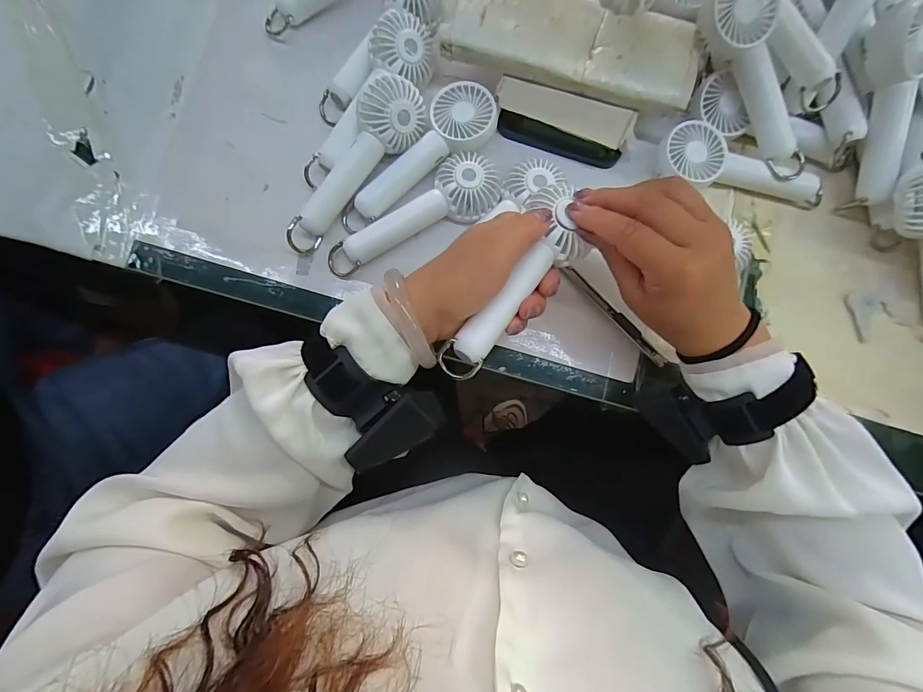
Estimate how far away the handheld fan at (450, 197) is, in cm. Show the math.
Edges: (339, 277), (489, 160)
Actual size parallel to the image plane ≈ 16.4 cm
Size in pixels = sqrt((489 - 339)^2 + (277 - 160)^2) = 190 px
Focal length ≈ 420 px
Distance from the camera = focal length * actual size / size in pixels = 420 * 16.4 / 190 = 36.3 cm
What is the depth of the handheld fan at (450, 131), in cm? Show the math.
Edges: (480, 84), (373, 220)
Actual size parallel to the image plane ≈ 15.1 cm
Size in pixels = sqrt((480 - 373)^2 + (220 - 84)^2) = 173 px
Distance from the camera = focal length * actual size / size in pixels = 420 * 15.1 / 173 = 36.7 cm
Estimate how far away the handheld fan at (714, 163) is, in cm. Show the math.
Edges: (661, 142), (821, 189)
Actual size parallel to the image plane ≈ 15.2 cm
Size in pixels = sqrt((821 - 661)^2 + (189 - 142)^2) = 167 px
Distance from the camera = focal length * actual size / size in pixels = 420 * 15.2 / 167 = 38.2 cm
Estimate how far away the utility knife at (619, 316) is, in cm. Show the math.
Edges: (565, 266), (665, 366)
Actual size parallel to the image plane ≈ 12.6 cm
Size in pixels = sqrt((665 - 565)^2 + (366 - 266)^2) = 141 px
Distance from the camera = focal length * actual size / size in pixels = 420 * 12.6 / 141 = 37.5 cm
